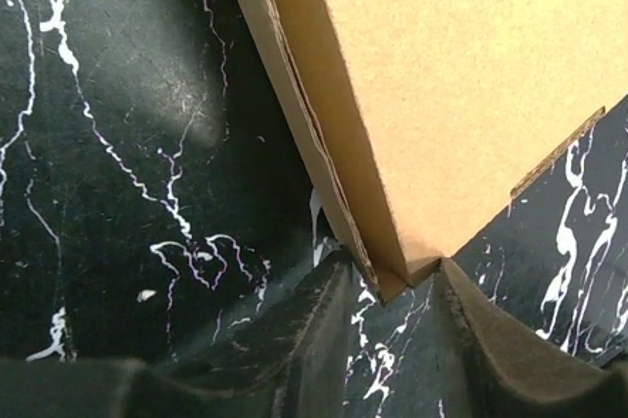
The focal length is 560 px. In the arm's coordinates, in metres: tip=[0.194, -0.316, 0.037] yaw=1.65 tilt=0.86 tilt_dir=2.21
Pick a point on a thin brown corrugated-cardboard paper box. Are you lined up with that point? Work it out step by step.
Thin brown corrugated-cardboard paper box: at (451, 12)
Spot straight below the gripper: (390, 267)
Offset right in the image ≈ 0.006 m
Offset up in the image ≈ 0.067 m
Image right, in the arm's axes = (cos(yaw), sin(yaw)) = (cos(1.65), sin(1.65)) = (-0.079, 0.997)
Image up, in the arm's axes = (-sin(yaw), cos(yaw)) = (-0.997, -0.079)
Move = offset right × image right + offset up × image up = 0.006 × (-0.079, 0.997) + 0.067 × (-0.997, -0.079) = (-0.067, 0.001) m
Target = tip + move = (0.194, -0.316) + (-0.067, 0.001) = (0.127, -0.315) m
Length of the move = √((-0.067)² + 0.001²) = 0.067 m
Lined up (within 0.02 m)? 0.067 ≥ 0.02, so no
